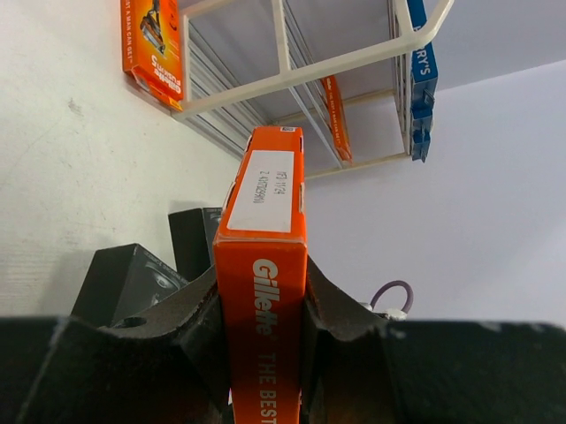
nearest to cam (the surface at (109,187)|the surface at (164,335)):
The surface at (164,335)
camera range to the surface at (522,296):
77 centimeters
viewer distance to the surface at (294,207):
10 centimeters
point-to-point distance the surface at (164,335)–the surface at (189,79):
55 centimeters
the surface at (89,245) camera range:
35 centimeters
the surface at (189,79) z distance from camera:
54 centimeters
